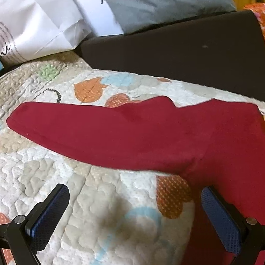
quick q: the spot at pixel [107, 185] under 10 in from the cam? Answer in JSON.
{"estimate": true}
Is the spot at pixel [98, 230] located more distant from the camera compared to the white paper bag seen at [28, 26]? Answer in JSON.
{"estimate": false}
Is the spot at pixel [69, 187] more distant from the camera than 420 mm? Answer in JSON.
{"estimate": false}
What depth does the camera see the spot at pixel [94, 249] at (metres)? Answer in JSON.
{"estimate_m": 0.139}
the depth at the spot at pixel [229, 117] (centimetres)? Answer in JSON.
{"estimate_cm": 25.6}
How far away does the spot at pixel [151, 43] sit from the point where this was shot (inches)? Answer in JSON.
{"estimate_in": 15.6}
